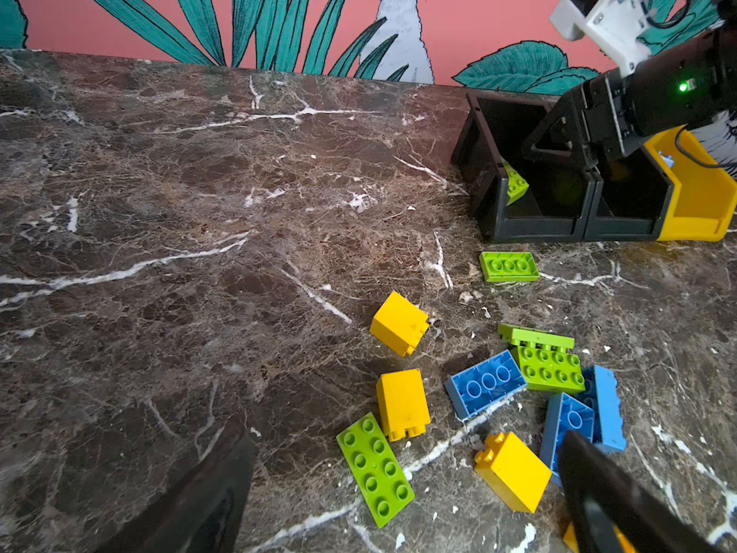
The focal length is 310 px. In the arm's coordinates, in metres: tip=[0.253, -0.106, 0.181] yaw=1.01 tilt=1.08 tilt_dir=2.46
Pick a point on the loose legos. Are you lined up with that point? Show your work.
Loose legos: at (486, 386)
Going straight down, the gripper lands at: (348, 478)
Error right in the image ≈ 0.116 m
Error up in the image ≈ 0.064 m
Image right, in the arm's axes = (cos(yaw), sin(yaw)) = (cos(1.01), sin(1.01)) = (0.532, 0.847)
Image up, in the arm's axes = (-sin(yaw), cos(yaw)) = (-0.847, 0.532)
Move = error right × image right + error up × image up = 0.116 × (0.532, 0.847) + 0.064 × (-0.847, 0.532) = (0.008, 0.132) m
New position = tip + move = (0.253, -0.106) + (0.008, 0.132) = (0.261, 0.026) m
Distance to move = √(0.008² + 0.132²) = 0.132 m
Lined up (within 0.02 m)? 0.132 ≥ 0.02, so no
